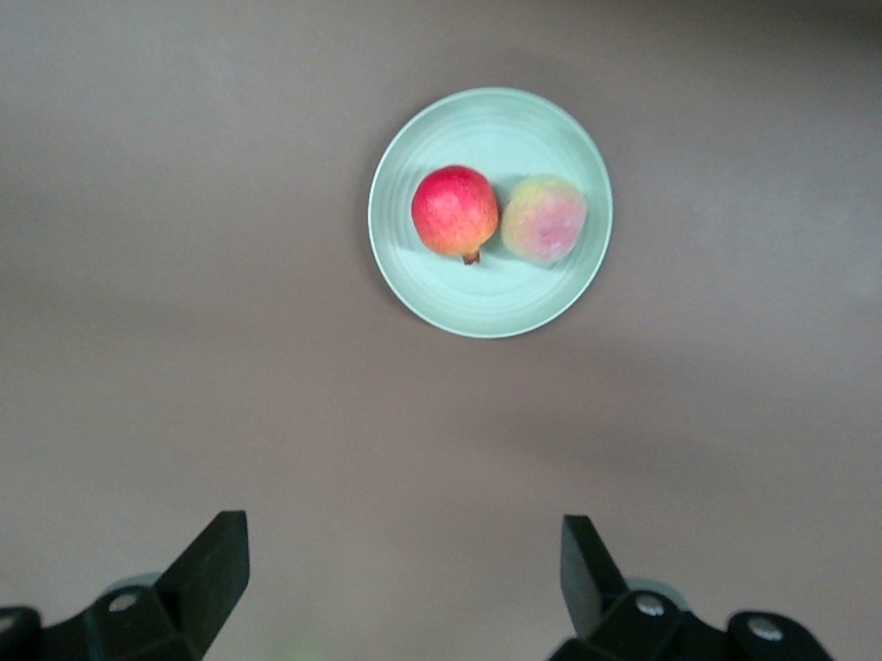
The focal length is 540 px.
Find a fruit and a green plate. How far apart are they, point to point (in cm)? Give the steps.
Fruit: pixel (455, 210), depth ≈ 43.6 cm
Green plate: pixel (510, 134), depth ≈ 49.2 cm
Offset in the image plane ≈ 9.8 cm
Depth offset = 49.2 − 43.6 = 5.6 cm
Straight-line distance = √(offset in the image plane² + depth offset²) = √(9.8² + 5.6²) = 11.3 cm
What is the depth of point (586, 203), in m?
0.502
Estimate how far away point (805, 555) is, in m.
0.599
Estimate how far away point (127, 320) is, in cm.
53.5
